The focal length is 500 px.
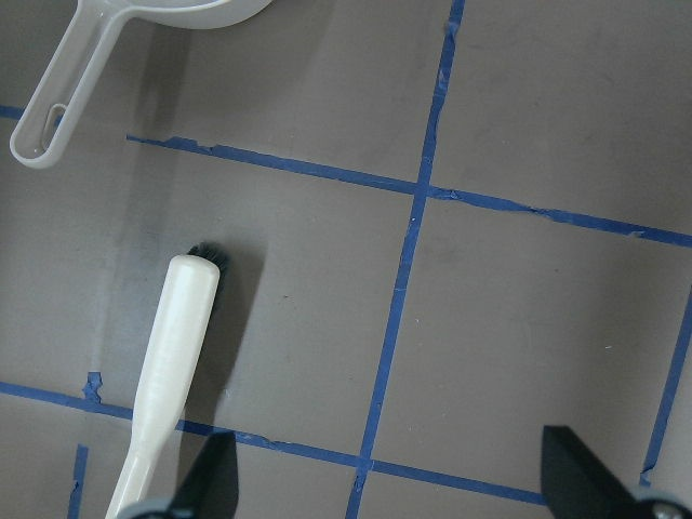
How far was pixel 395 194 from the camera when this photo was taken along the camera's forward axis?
41.6 cm

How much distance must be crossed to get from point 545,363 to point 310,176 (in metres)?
0.25

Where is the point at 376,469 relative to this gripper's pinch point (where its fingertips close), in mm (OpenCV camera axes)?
(13, 125, 276)

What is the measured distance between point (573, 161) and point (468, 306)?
0.475 feet

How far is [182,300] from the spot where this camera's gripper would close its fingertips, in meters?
0.26

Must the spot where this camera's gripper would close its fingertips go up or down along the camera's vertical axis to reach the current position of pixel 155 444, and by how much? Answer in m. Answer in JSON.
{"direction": "down", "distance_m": 0.083}

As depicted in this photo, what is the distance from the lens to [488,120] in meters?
0.41

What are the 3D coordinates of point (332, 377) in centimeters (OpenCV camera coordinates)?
(-1.4, 10.1, 43.1)

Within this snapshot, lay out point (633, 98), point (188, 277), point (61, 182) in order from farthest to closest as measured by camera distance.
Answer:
1. point (61, 182)
2. point (633, 98)
3. point (188, 277)

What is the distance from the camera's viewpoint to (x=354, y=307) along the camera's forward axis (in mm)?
425

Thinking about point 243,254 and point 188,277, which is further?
point 243,254

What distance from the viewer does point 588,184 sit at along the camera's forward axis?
0.41 m

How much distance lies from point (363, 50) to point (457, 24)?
0.08m

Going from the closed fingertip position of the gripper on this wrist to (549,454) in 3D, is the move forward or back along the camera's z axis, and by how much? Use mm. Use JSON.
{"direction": "back", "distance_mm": 20}

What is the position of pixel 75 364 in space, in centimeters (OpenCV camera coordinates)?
(-23.9, 9.2, 43.9)

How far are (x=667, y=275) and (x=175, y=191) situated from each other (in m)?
0.41

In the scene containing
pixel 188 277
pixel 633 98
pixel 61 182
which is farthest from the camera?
pixel 61 182

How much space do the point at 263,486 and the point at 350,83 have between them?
1.155 feet

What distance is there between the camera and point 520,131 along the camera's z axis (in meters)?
0.41

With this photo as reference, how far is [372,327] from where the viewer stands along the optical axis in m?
0.43

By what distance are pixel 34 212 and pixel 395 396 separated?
0.35 meters

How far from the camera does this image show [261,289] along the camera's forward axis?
0.43 meters

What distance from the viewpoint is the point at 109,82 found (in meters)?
0.42

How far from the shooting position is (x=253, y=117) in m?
0.42

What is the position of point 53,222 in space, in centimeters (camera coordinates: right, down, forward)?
(-25.2, -3.2, 43.0)
